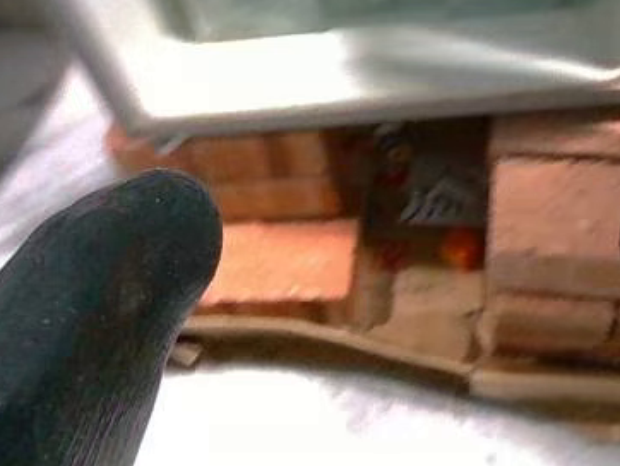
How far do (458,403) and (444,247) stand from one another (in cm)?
16.3

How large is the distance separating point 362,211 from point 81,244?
0.650m

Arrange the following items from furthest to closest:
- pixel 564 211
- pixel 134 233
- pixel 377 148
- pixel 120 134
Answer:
1. pixel 377 148
2. pixel 120 134
3. pixel 564 211
4. pixel 134 233

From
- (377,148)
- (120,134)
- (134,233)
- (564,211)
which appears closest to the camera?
(134,233)

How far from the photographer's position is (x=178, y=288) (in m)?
0.093

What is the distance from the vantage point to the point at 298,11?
0.585 meters

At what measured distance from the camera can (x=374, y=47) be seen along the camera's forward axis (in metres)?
0.572

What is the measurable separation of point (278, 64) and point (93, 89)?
0.490 ft

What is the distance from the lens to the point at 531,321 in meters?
0.557

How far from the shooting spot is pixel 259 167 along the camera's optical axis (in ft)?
2.127

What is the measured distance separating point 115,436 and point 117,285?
16 mm

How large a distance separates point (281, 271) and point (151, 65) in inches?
8.88

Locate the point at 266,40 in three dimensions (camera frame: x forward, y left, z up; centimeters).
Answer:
(60.5, 3.9, 17.0)

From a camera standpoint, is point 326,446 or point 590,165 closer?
point 590,165

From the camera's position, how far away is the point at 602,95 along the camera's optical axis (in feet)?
1.688

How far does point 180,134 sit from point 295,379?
25.9 centimetres

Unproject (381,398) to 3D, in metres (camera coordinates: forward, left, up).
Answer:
(0.661, -0.067, -0.153)

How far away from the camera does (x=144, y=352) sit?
0.277 feet

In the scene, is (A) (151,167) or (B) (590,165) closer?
(B) (590,165)

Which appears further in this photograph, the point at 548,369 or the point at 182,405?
the point at 182,405

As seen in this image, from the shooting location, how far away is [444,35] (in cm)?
56.2

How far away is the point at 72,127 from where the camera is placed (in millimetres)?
951

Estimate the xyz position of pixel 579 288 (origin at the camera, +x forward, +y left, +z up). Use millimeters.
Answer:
(520, -206, -43)
